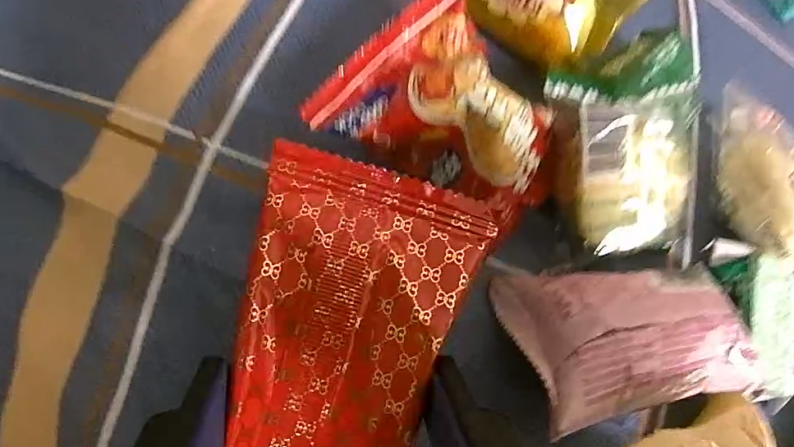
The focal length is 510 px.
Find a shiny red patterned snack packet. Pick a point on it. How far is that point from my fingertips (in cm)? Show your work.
Where the fingertips would meet: at (322, 371), depth ~ 13.1 cm
Shiny red patterned snack packet: at (364, 266), depth ~ 11.5 cm
Ahead = object depth - fingertip depth = 11.5 - 13.1 = -1.6 cm
Right of the fingertips ~ 1.0 cm
Down from the fingertips ~ -2.9 cm
Total distance = sqrt(ahead**2 + right**2 + down**2) = sqrt((-1.6)**2 + 1.0**2 + (-2.9)**2) = 3.5 cm
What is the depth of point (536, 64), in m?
0.189
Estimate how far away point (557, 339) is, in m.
0.132
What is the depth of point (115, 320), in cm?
15.9
